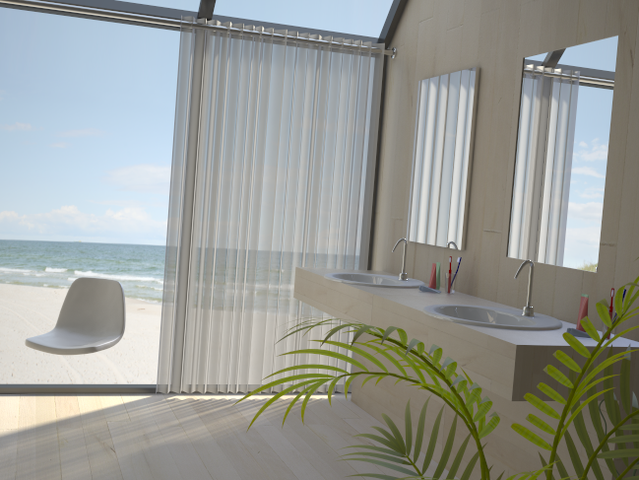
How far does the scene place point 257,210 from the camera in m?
4.94

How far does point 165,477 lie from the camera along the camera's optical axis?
3.55 m

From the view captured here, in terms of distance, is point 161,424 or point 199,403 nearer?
point 161,424

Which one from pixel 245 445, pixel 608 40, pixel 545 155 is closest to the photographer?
pixel 608 40

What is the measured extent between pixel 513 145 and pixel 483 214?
38 cm

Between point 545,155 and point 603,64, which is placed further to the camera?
point 545,155

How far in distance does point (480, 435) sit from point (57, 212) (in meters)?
14.0

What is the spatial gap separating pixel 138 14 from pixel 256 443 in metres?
2.38

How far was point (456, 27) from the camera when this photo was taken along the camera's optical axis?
4.38m

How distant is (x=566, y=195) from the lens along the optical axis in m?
3.39

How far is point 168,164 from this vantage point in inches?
587

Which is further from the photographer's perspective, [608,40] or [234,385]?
[234,385]

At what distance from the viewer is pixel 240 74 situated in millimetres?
4901

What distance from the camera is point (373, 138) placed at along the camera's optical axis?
5.12 meters

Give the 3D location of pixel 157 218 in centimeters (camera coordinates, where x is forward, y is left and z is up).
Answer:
(1493, 277, 37)

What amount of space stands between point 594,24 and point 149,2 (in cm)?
1247

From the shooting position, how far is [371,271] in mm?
5023

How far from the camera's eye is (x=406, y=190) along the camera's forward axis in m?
4.86

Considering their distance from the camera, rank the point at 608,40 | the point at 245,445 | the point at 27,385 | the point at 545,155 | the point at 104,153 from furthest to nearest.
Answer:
the point at 104,153 → the point at 27,385 → the point at 245,445 → the point at 545,155 → the point at 608,40

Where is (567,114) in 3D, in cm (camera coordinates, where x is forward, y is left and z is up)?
(341, -98, 49)

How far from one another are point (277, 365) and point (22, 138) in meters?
10.6

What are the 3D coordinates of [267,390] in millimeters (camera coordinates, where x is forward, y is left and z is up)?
(5034, 300, -868)

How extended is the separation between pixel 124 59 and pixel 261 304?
1066 centimetres
